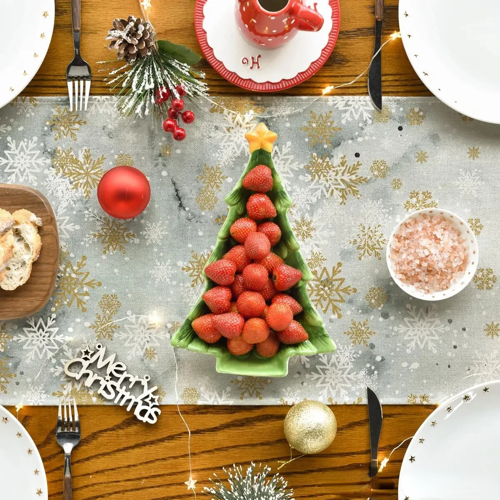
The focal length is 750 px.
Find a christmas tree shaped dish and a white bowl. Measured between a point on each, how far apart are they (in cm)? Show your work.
Christmas tree shaped dish: at (289, 259), depth ≈ 78.6 cm
White bowl: at (467, 243), depth ≈ 81.9 cm
Offset in the image plane ≈ 19.8 cm
Depth offset = 81.9 − 78.6 = 3.3 cm
Total distance = √(offset in the image plane² + depth offset²) = √(19.8² + 3.3²) = 20.1 cm
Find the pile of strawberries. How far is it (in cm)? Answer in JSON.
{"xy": [253, 283], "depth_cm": 76.0}
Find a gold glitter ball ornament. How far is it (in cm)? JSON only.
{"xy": [310, 427], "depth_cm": 78.3}
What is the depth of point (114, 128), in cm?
84.0
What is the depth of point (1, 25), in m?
0.828
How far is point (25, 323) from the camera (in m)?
0.839
